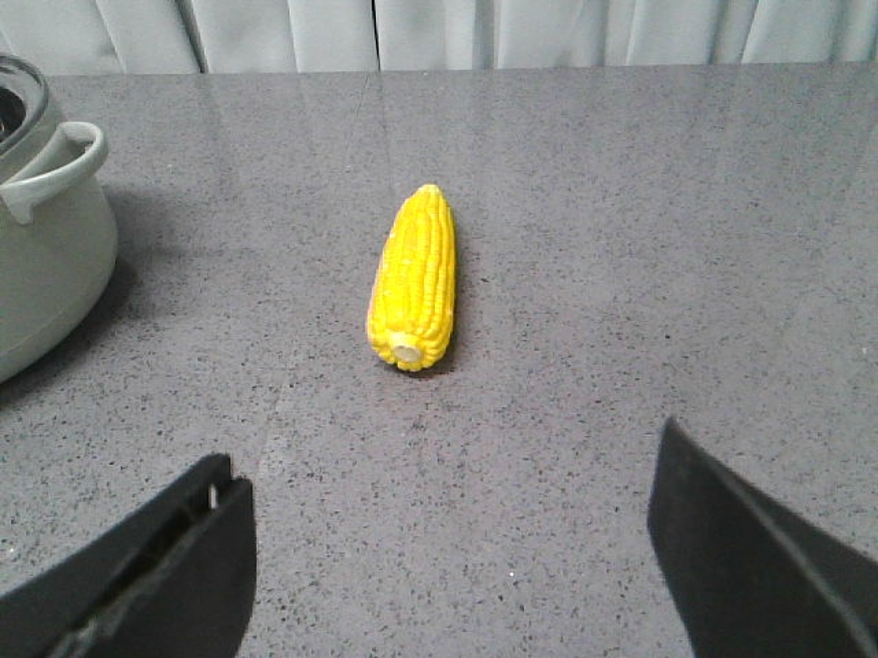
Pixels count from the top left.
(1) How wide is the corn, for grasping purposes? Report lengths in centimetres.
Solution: 4.9 cm
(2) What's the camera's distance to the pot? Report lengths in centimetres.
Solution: 39.2 cm
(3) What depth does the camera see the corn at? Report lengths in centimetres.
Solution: 38.6 cm
